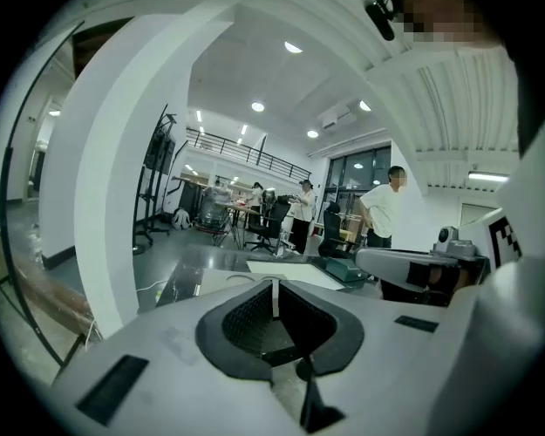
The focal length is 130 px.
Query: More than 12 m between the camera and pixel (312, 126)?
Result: No.
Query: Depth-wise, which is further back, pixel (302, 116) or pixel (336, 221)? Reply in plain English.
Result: Of pixel (302, 116) and pixel (336, 221), the one farther from the camera is pixel (302, 116).
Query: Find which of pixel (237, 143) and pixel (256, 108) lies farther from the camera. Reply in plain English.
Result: Between pixel (237, 143) and pixel (256, 108), the one lying at greater depth is pixel (237, 143).
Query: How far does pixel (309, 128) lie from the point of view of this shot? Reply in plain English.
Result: Looking through the camera, pixel (309, 128) is about 5.85 m away.
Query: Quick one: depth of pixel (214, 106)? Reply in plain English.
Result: In this image, the depth of pixel (214, 106) is roughly 5.03 m.
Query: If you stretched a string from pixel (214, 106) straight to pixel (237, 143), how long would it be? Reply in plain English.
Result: Pixel (214, 106) and pixel (237, 143) sit about 2.28 m from each other.
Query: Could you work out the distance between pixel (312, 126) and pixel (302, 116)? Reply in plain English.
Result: The straight-line distance between pixel (312, 126) and pixel (302, 116) is 0.77 m.
